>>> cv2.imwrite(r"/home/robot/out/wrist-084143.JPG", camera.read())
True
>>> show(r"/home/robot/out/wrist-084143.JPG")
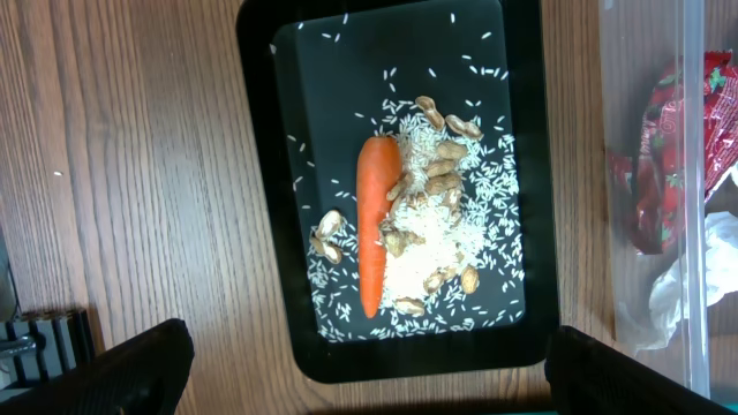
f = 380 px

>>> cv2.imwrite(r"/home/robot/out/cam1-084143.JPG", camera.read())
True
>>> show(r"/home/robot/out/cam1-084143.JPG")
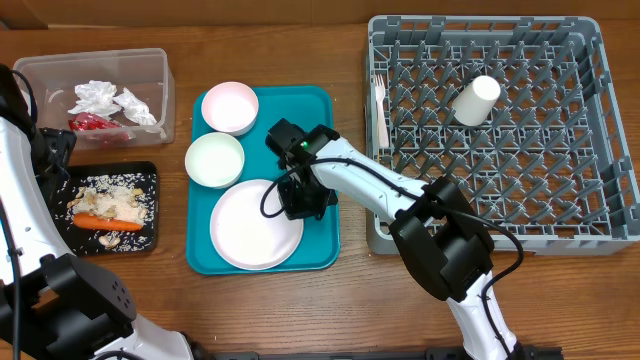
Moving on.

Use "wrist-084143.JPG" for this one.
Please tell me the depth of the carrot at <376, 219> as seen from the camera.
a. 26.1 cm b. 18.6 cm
a
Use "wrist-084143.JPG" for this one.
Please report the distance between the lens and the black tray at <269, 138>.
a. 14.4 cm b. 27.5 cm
b
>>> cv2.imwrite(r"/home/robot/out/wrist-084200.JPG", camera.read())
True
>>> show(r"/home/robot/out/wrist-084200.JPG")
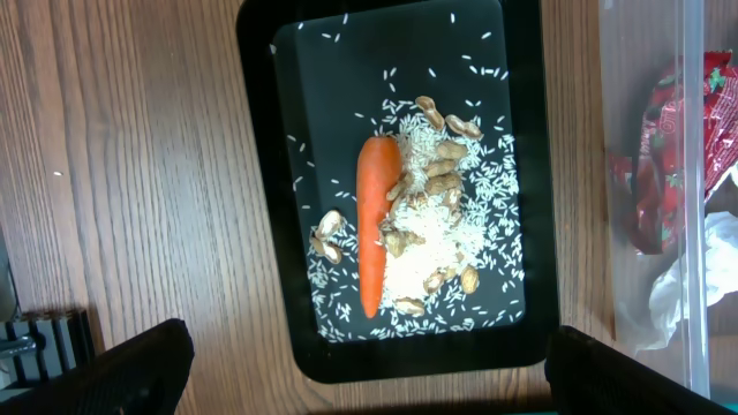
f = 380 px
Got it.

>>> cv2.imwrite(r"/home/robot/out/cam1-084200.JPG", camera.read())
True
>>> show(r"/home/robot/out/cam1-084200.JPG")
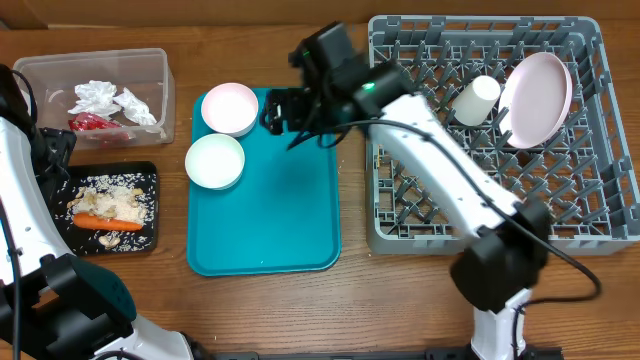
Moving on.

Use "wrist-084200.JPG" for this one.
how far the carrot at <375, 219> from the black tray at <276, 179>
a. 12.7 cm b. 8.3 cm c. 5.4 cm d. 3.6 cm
b
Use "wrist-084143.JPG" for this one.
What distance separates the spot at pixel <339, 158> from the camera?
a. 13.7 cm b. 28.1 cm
b
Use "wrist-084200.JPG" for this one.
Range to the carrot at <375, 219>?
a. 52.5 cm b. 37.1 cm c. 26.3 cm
c
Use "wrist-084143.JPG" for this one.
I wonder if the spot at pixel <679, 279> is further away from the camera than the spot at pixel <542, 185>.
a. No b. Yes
a
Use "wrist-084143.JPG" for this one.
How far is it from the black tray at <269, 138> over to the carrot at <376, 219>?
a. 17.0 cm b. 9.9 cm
b
